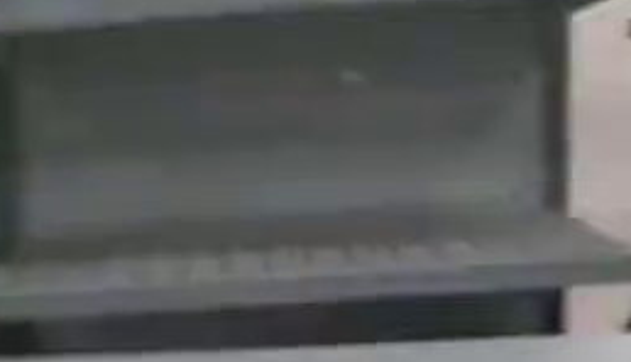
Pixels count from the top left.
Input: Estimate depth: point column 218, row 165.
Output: 1.38 meters
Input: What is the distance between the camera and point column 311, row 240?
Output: 1.23 meters
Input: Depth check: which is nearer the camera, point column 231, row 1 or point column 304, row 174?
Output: Point column 231, row 1
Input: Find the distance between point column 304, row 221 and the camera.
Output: 1.35 meters
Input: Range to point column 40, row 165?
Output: 1.35 meters
